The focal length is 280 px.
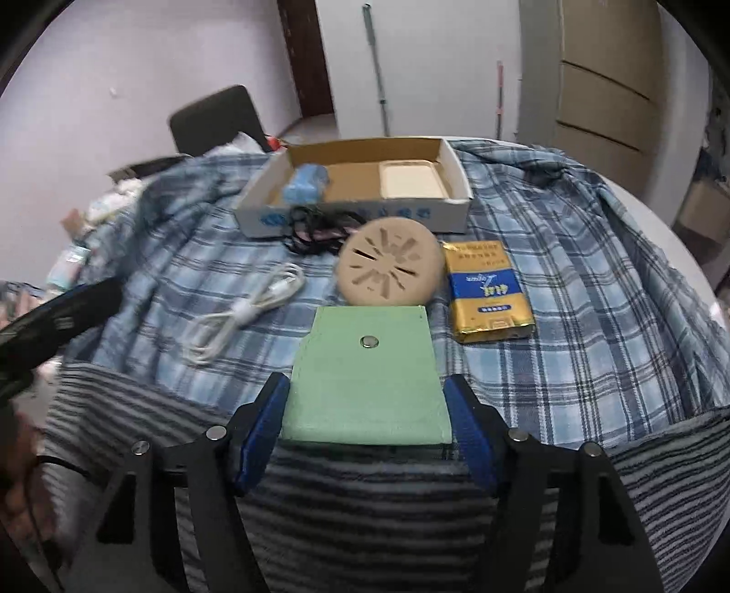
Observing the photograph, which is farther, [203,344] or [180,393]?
[203,344]

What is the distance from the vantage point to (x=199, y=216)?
0.336m

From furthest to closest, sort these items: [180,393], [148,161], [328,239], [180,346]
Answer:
1. [148,161]
2. [328,239]
3. [180,346]
4. [180,393]

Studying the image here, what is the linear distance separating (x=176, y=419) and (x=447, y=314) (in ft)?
0.647

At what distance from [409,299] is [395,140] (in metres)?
0.281

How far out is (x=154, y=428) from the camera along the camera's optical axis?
126mm

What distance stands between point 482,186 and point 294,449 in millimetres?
351

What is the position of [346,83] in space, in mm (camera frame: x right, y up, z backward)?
(-85, 1092, -1063)

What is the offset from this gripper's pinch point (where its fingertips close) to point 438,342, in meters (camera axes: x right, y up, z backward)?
(0.049, 0.011, -0.054)

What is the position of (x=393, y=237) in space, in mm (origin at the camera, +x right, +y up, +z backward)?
(22, 50, -205)

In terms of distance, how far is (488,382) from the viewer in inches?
6.44

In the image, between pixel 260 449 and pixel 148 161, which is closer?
pixel 260 449

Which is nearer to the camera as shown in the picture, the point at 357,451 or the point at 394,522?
the point at 394,522

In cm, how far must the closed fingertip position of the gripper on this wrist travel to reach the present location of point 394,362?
1.6

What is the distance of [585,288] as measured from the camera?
185 mm

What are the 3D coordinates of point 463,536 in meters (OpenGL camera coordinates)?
(0.042, -0.099, -0.083)

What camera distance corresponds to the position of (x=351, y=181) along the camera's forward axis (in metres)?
0.342

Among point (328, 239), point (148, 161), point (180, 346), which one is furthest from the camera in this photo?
point (148, 161)

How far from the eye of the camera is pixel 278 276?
239 millimetres

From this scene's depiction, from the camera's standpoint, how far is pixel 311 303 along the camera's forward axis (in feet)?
0.733

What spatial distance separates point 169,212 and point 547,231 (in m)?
0.496

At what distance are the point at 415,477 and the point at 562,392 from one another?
0.392ft

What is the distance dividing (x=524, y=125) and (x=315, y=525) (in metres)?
1.524

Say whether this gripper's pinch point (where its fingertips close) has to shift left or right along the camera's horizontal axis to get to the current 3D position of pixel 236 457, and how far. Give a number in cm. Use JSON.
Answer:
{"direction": "left", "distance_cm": 3.7}

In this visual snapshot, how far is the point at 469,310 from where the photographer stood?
0.600 feet

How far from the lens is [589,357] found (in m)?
0.158

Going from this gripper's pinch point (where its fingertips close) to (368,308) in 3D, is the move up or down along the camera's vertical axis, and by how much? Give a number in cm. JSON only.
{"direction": "up", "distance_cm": 3.4}
